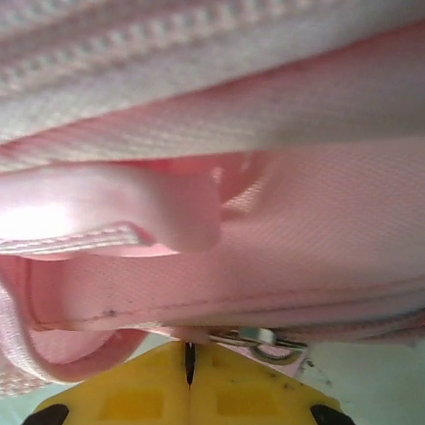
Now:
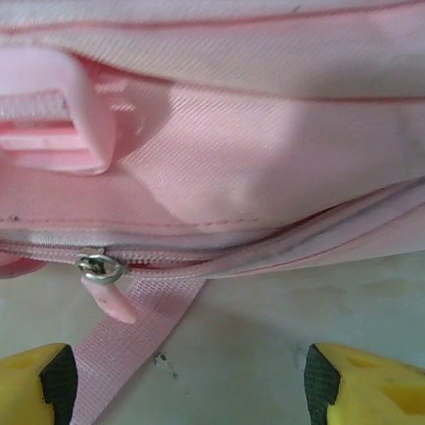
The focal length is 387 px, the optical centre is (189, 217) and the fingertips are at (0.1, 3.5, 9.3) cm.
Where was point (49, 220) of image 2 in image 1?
[152, 309]
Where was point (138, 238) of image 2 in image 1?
[279, 313]
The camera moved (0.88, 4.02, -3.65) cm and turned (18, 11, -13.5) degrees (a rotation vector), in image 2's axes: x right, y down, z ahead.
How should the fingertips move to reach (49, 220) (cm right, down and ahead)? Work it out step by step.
Same point in image 1: (152, 309)
Lens distortion: small
Corrected for the turn = (152, 309) rotated by (-18, -11, 13.5) degrees = (23, 436)
Shift in y = 436 - 220 = 216 px
Pixels from centre = 436 - 217 = 219 px
Depth = (focal length · move down - pixels from centre · move ahead) / shift = (387 · 4.02 - 219 · (-3.65)) / 216 = (1555.74 - (-799.35)) / 216 = 2355.09 / 216 = 10.9 cm
Right of the camera = (x - centre x) · depth / focal length = (49 - 189) · 10.9 / 387 = -3.9 cm
Down from the camera = (y - centre y) · depth / focal length = (220 - 217) · 10.9 / 387 = 0.1 cm
From the fingertips = (right, down, depth) - fingertips = (-3.9, 0.1, 10.9) - (0.1, 3.5, 9.3) = (-4.0, -3.4, 1.6) cm
Between the fingers? no
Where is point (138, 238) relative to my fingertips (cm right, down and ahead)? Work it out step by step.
Same point in image 1: (279, 313)
Lens distortion: small
Corrected for the turn = (279, 313) rotated by (-18, -11, 13.5) degrees = (167, 466)
Shift in y = 466 - 238 = 228 px
Pixels from centre = 466 - 217 = 249 px
Depth = (focal length · move down - pixels from centre · move ahead) / shift = (387 · 4.02 - 249 · (-3.65)) / 228 = (1555.74 - (-908.85)) / 228 = 2464.59 / 228 = 10.8 cm
Right of the camera = (x - centre x) · depth / focal length = (138 - 189) · 10.8 / 387 = -1.4 cm
Down from the camera = (y - centre y) · depth / focal length = (238 - 217) · 10.8 / 387 = 0.6 cm
From the fingertips = (right, down, depth) - fingertips = (-1.4, 0.6, 10.8) - (0.1, 3.5, 9.3) = (-1.5, -2.9, 1.5) cm
Between the fingers? no
